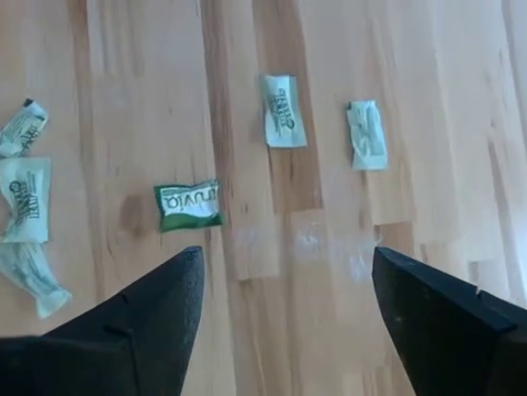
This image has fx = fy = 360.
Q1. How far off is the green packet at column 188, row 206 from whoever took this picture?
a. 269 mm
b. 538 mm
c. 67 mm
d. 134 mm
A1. a

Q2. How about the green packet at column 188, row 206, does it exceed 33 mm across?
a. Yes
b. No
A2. a

